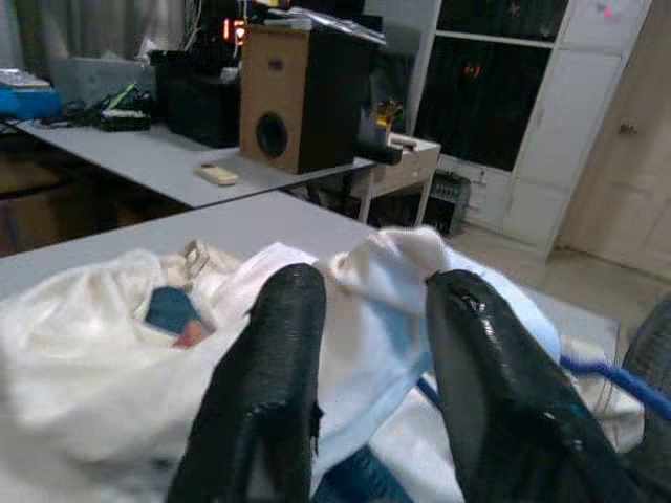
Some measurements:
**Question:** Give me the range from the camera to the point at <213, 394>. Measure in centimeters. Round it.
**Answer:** 6

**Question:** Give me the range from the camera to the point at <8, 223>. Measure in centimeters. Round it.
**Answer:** 109

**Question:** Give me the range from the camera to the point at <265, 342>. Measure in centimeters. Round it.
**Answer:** 7

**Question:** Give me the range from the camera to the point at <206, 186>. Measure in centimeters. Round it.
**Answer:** 91

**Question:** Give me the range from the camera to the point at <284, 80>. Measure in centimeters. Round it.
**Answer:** 98

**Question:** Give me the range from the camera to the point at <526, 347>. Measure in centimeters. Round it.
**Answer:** 7

